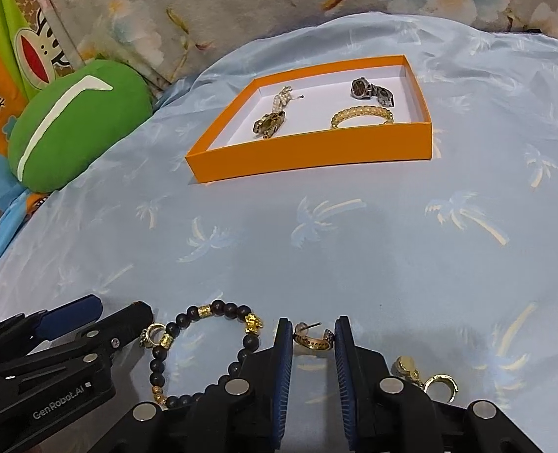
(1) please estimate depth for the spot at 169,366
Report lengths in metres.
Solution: Around 0.146 metres.
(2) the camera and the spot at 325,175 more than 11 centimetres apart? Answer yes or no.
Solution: Yes.
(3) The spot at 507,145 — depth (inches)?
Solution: Around 7.5 inches.
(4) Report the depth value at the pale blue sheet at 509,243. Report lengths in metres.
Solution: Around 0.133 metres.
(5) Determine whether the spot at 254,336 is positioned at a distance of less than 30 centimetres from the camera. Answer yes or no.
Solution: Yes.
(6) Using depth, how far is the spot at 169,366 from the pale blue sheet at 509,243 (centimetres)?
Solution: Around 20.1 centimetres.
